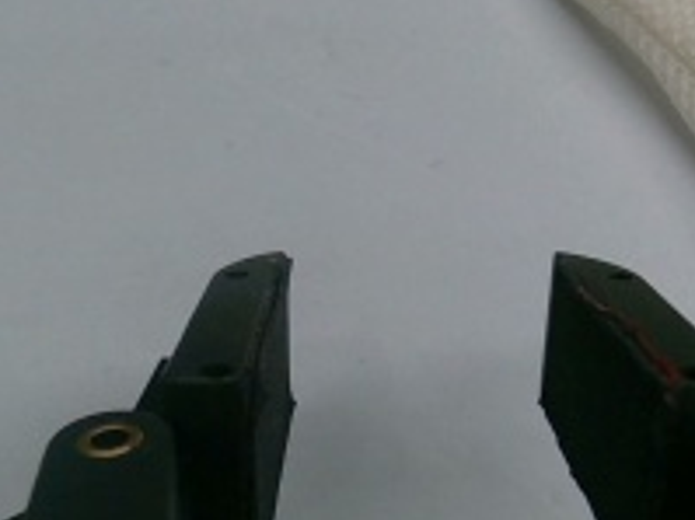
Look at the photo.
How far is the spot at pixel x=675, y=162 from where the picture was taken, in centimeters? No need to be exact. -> 20 cm
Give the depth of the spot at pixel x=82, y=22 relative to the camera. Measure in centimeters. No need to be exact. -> 22 cm
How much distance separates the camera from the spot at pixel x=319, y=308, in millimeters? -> 161 mm
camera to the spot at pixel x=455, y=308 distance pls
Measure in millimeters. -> 164 mm
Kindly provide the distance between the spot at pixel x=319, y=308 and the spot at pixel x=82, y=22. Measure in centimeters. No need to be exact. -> 12 cm
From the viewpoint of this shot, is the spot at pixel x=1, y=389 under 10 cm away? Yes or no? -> no
